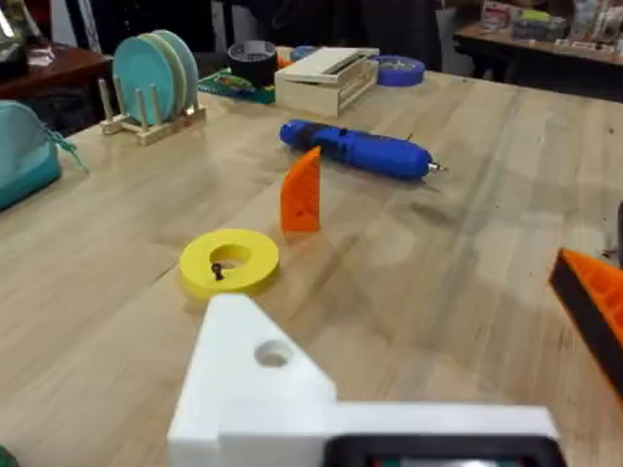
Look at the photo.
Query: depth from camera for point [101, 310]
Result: Its depth is about 39.9 cm.
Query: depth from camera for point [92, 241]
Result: Its depth is about 47.6 cm.
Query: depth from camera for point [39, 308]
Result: Its depth is about 40.1 cm.
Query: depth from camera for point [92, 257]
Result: Its depth is about 45.7 cm.
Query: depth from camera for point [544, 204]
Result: Its depth is about 53.8 cm.
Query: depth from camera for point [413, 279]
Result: Its depth is about 43.1 cm.
